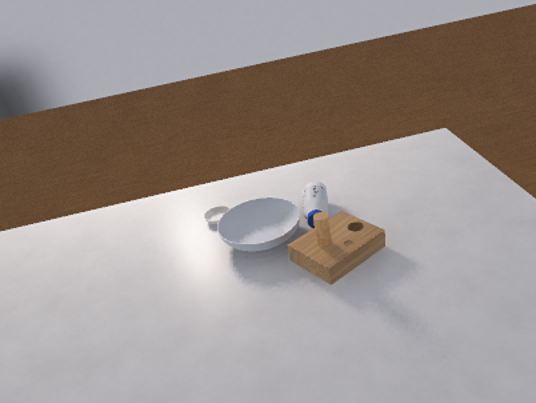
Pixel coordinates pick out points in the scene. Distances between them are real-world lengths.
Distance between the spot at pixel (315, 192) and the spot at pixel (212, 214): 209 millimeters
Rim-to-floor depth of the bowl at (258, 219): 33 millimeters
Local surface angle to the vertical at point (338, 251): 88°
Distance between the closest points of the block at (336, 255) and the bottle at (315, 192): 12 millimeters
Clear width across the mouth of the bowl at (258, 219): 139 millimeters
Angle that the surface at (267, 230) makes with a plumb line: 90°
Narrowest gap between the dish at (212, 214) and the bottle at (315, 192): 137 millimeters
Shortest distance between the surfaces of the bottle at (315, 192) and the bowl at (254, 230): 9 millimeters
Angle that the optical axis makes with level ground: 30°
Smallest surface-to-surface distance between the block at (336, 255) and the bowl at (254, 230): 20 millimeters
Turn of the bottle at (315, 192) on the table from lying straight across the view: 87°
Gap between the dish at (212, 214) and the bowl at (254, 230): 25 millimeters
